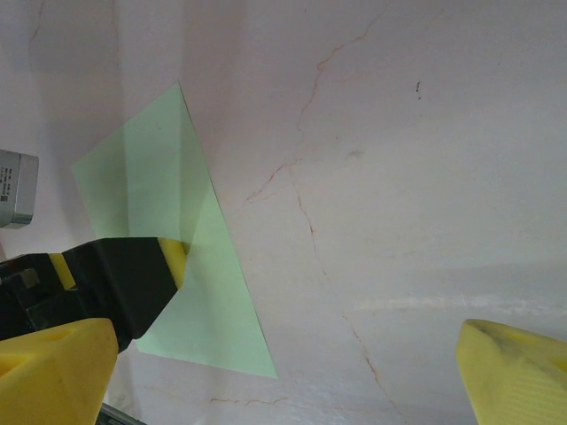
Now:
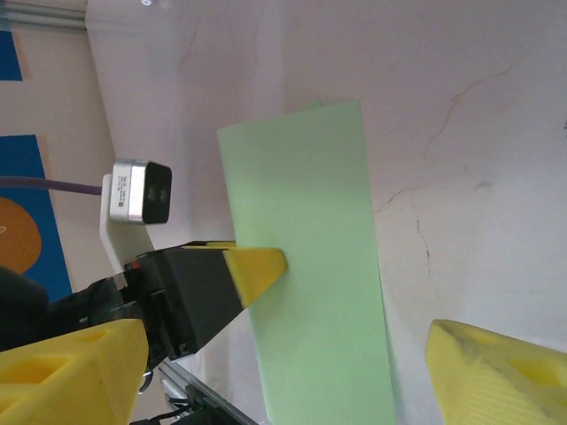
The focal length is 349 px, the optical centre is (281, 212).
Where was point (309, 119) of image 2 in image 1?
[180, 98]
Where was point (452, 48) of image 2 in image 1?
[311, 12]
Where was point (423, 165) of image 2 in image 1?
[298, 138]
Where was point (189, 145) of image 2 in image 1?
[55, 138]
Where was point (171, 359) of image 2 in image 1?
moved
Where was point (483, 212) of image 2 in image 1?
[356, 181]
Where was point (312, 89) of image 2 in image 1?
[180, 65]
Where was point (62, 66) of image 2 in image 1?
out of view
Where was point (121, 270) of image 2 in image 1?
moved
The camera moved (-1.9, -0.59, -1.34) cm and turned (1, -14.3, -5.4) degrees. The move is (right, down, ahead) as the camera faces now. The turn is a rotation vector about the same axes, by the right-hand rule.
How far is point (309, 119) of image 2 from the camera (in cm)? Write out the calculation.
Match in image 1: (180, 98)
Lens distortion: small
Without the rotation = (180, 98) rotated by (-1, 14.3, 5.4) degrees = (280, 104)
Shift in x = 280 - 309 = -29 px
Pixels from centre = 280 - 281 = -1 px
Depth = (focal length * move right - pixels from centre * move ahead) / shift = (349 * (-1.9) - (-1) * (-1.34)) / (-29) = (-663.1 - 1.34) / (-29) = -664.44 / (-29) = 22.9 cm
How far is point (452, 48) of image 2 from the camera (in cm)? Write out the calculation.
Match in image 1: (311, 12)
Lens distortion: small
Without the rotation = (311, 12) rotated by (-1, 14.3, 5.4) degrees = (422, 16)
Shift in y = 16 - 48 = -32 px
Pixels from centre = 16 - 212 = -196 px
Depth = (focal length * move down - pixels from centre * move ahead) / shift = (349 * (-0.59) - (-196) * (-1.34)) / (-32) = (-205.91 - 262.64) / (-32) = -468.55 / (-32) = 14.6 cm
